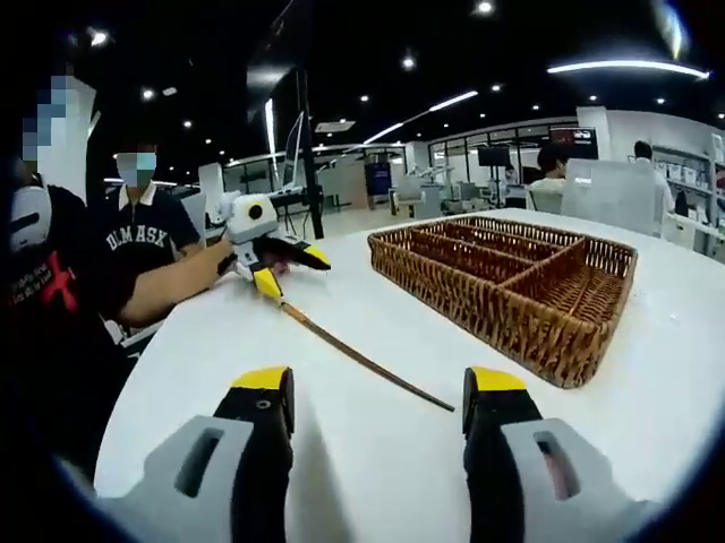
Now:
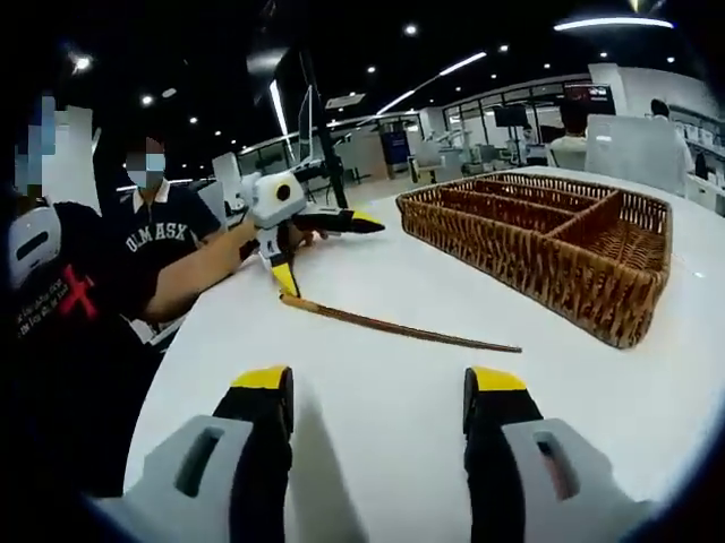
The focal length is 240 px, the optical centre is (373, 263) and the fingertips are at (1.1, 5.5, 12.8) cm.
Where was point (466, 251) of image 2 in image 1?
[426, 293]
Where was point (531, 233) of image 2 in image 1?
[485, 283]
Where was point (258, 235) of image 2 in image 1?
[235, 249]
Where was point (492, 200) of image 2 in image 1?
[458, 245]
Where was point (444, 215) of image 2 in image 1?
[409, 258]
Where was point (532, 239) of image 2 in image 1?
[485, 288]
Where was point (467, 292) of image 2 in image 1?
[423, 332]
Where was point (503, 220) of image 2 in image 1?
[466, 265]
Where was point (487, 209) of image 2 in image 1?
[453, 254]
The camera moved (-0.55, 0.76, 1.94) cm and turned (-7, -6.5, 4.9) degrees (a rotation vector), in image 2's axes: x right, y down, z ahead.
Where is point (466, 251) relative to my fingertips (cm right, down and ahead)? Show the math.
Match in image 1: (426, 293)
Lens distortion: too large to triangulate
Depth ≈ 22.5 cm
Right of the camera ≈ 9.2 cm
Down from the camera ≈ -1.2 cm
From the fingertips = (right, down, depth) − fingertips = (9.2, -1.2, 22.5) − (1.1, 5.5, 12.8) = (8.1, -6.7, 9.7) cm
Between the fingers? no
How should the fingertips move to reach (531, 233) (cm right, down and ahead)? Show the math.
Match in image 1: (485, 283)
Lens distortion: too large to triangulate
Depth ≈ 13.8 cm
Right of the camera ≈ 10.9 cm
Down from the camera ≈ -2.0 cm
From the fingertips = (right, down, depth) − fingertips = (10.9, -2.0, 13.8) − (1.1, 5.5, 12.8) = (9.8, -7.5, 1.0) cm
Between the fingers? no
